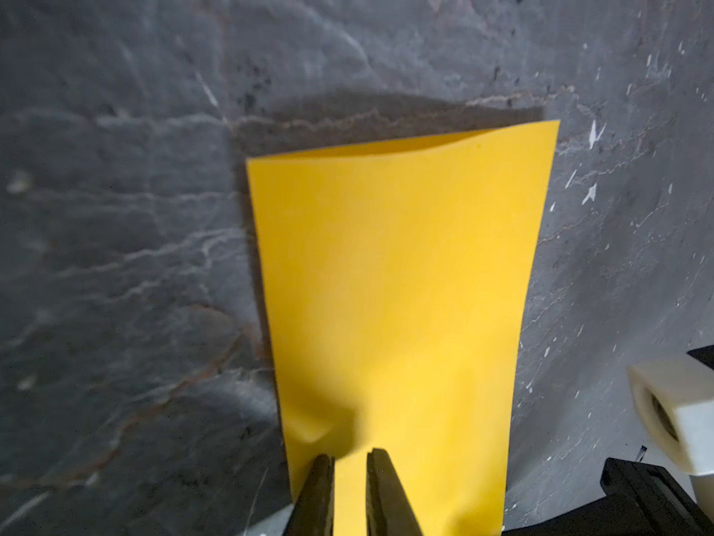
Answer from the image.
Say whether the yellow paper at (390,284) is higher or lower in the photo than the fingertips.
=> Higher
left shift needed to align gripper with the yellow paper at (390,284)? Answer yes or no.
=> No
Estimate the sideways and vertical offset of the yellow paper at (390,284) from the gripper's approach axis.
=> Right 1.1 cm, then up 4.9 cm
